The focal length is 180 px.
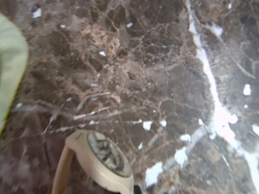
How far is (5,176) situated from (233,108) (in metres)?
0.158

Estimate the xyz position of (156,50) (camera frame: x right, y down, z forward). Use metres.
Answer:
(0.019, -0.031, 0.122)

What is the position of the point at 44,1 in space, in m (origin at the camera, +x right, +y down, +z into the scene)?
(-0.066, -0.070, 0.138)

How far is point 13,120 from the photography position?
0.128 meters

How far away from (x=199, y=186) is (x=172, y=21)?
4.05 inches

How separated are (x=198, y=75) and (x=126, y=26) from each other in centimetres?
6.0

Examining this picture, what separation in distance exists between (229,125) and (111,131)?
0.075m

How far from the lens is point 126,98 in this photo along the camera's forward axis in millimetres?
120

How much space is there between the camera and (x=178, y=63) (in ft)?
0.390

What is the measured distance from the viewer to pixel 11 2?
0.141 meters

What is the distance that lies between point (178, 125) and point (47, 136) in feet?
0.292

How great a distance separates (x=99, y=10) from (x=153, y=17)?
1.59 inches

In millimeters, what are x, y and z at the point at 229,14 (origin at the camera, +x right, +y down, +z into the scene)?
(68, -52, 119)

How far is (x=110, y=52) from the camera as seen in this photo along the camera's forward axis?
126 mm

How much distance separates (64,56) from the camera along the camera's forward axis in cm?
13.0

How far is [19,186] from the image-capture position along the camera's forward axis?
121mm

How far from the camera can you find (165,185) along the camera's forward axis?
0.110 meters

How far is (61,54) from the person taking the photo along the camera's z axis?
130 mm
